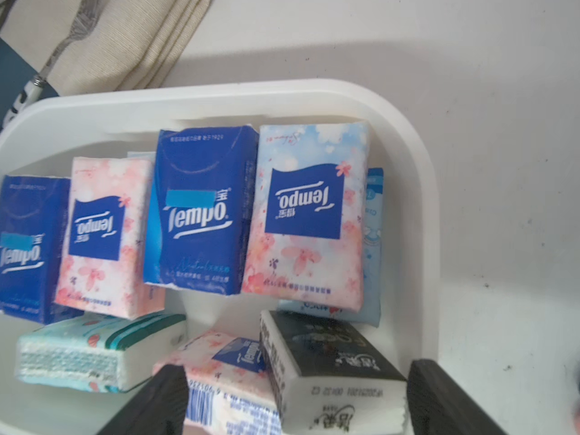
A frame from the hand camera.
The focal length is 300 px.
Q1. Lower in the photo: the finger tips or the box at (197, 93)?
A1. the finger tips

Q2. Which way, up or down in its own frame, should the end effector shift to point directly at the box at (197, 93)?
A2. up

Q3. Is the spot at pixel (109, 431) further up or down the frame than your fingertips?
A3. down

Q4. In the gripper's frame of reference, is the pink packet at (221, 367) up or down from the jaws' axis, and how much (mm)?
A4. down: 44

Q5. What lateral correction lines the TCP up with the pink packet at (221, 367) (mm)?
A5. left: 29

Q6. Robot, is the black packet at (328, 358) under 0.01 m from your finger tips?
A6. no

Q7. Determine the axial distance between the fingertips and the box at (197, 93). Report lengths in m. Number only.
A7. 0.087

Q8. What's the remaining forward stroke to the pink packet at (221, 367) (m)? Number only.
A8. 0.033

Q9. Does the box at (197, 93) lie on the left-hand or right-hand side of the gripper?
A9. left

